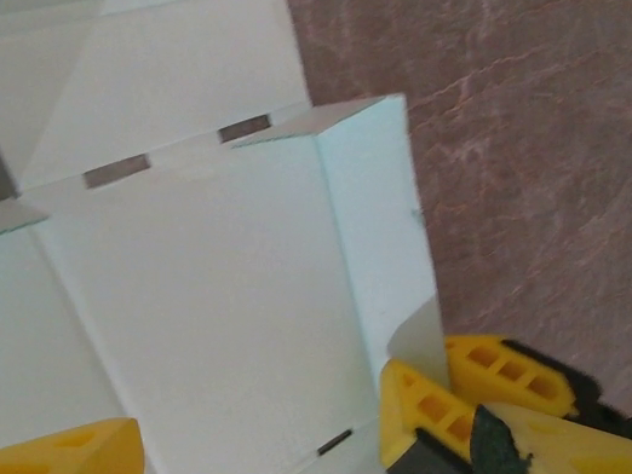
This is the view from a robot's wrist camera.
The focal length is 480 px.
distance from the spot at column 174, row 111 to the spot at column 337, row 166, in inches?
Around 2.3 inches
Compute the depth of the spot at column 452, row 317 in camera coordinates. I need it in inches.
Around 9.7 inches
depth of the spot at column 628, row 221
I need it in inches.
Around 13.0 inches
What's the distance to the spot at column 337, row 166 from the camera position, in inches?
Around 6.8 inches
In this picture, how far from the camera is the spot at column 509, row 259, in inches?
Around 10.4 inches
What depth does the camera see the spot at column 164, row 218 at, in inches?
Around 6.1 inches
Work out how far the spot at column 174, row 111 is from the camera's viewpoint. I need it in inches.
Around 6.0 inches
